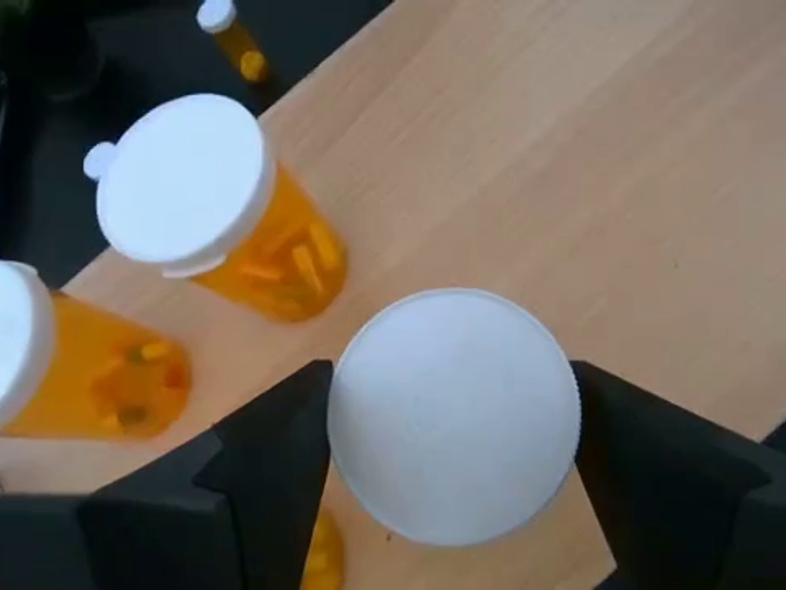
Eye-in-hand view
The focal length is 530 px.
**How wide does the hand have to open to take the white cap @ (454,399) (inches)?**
1.6 inches

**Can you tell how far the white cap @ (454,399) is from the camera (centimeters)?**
8.8 centimeters

